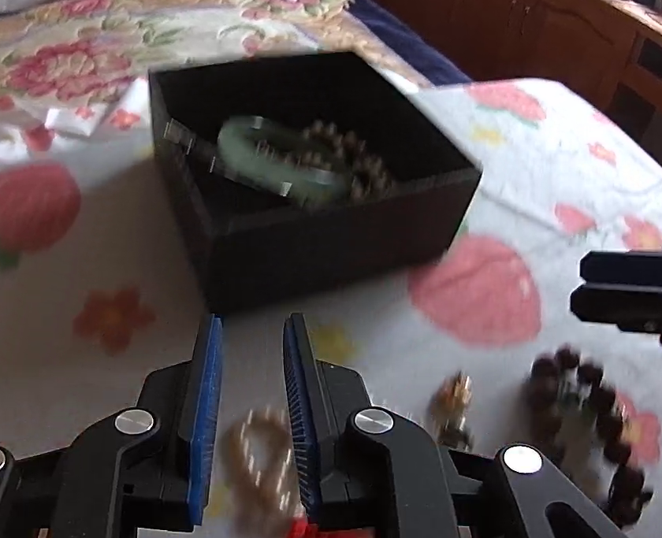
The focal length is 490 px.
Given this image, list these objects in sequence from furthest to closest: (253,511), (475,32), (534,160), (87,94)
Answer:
1. (475,32)
2. (87,94)
3. (534,160)
4. (253,511)

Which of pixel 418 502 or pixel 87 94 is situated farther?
pixel 87 94

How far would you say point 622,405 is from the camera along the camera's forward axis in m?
0.204

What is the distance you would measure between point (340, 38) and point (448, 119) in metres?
0.840

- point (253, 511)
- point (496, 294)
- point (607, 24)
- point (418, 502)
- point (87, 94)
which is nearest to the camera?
point (418, 502)

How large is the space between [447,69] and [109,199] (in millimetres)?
977

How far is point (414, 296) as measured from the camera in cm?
23.1

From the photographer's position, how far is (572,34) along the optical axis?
116.2 centimetres

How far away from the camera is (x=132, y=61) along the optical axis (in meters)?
0.871

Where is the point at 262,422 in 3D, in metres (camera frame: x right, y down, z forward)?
(-0.024, 0.059, 0.177)

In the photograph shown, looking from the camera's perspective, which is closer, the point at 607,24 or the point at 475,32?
the point at 607,24

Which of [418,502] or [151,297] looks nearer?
[418,502]

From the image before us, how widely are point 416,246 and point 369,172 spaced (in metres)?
0.055

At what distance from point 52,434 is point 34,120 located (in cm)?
70.4

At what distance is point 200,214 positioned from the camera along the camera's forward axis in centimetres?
16.8

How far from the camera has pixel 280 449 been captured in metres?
0.172

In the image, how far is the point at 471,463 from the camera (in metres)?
0.081

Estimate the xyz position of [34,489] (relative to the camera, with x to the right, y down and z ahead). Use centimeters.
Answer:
(-4.4, 3.6, 6.0)

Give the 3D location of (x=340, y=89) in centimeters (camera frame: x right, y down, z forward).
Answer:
(0.8, -10.7, 27.9)

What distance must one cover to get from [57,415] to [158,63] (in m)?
0.895

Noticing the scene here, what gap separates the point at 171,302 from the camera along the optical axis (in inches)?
8.12

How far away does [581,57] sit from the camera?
116.8 centimetres

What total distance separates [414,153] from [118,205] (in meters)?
0.159
